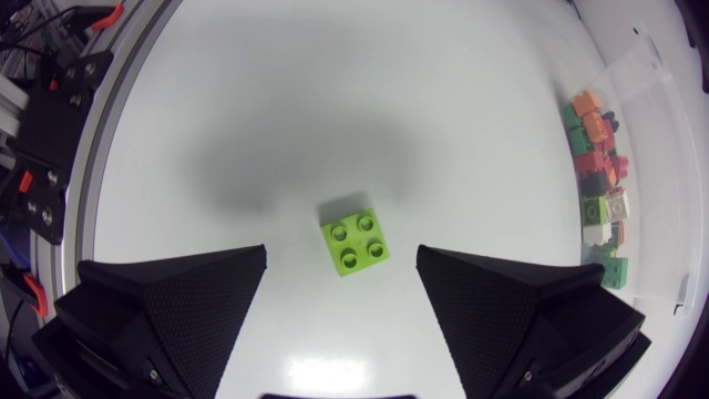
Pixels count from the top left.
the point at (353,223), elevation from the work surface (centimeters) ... 1.8
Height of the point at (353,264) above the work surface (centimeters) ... 2.0
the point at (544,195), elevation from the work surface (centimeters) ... 0.0
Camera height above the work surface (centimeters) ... 16.1
